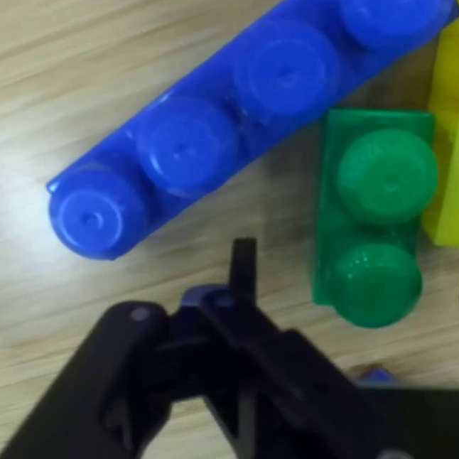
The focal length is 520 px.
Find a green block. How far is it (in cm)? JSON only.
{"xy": [378, 166], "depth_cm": 13.4}
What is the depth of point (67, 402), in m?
0.087
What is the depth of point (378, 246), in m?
0.145
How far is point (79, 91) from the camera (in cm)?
16.7
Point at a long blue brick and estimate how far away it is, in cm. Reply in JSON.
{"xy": [375, 5], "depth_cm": 11.9}
